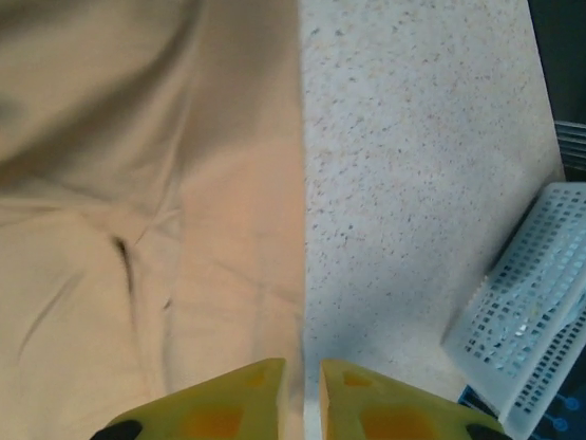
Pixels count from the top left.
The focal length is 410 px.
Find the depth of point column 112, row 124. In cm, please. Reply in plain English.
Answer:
Depth: 17 cm.
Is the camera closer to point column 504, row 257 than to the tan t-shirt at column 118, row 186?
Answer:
No.
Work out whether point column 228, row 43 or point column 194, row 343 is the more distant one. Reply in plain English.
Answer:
It would be point column 194, row 343.
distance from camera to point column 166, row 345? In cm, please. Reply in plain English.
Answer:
The camera is 23 cm from point column 166, row 345.
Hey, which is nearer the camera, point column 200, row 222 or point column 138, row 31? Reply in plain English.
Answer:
Point column 138, row 31 is closest.
